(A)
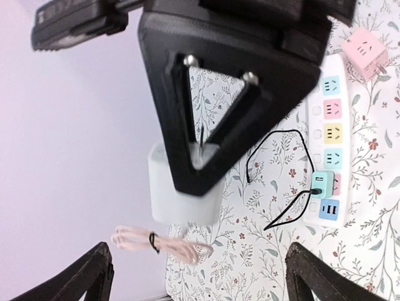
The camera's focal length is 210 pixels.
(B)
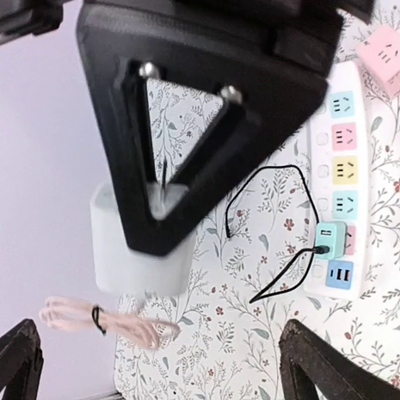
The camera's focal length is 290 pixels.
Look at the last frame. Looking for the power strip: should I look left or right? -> right
